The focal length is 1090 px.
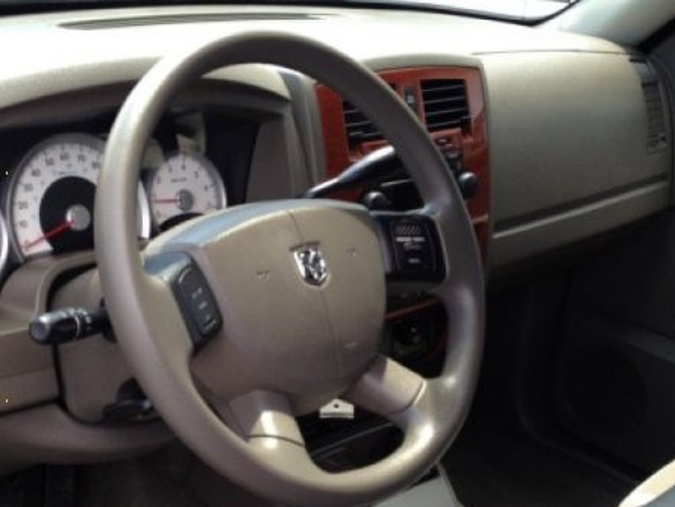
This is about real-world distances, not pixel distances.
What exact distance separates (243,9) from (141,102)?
1.06 metres

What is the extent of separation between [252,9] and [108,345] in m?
0.97

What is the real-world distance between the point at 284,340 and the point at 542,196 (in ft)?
3.68

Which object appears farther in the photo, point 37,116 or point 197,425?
point 37,116

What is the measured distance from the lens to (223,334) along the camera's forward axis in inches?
47.7

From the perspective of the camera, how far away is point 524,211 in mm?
2206

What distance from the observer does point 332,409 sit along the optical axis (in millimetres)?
1688

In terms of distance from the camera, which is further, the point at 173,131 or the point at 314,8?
the point at 314,8

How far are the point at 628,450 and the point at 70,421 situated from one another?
1484 mm

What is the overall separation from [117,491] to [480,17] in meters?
1.37

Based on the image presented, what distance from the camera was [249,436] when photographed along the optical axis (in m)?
1.22

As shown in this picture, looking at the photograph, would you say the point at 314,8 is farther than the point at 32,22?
Yes

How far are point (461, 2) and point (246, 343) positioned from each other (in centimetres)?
160

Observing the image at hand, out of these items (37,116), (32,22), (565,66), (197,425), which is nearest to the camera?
(197,425)

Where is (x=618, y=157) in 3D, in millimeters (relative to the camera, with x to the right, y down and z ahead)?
(598, -204, 2364)

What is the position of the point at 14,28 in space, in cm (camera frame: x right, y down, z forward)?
(-52, -36, 174)

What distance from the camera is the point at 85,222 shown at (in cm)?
152

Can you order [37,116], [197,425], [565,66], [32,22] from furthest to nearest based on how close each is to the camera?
[565,66]
[32,22]
[37,116]
[197,425]

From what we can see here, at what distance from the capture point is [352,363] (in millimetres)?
1317

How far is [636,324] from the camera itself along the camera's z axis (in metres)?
2.56

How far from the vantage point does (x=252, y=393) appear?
1239 millimetres

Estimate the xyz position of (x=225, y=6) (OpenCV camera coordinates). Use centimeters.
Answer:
(-22, -49, 220)

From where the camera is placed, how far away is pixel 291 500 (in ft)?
3.77
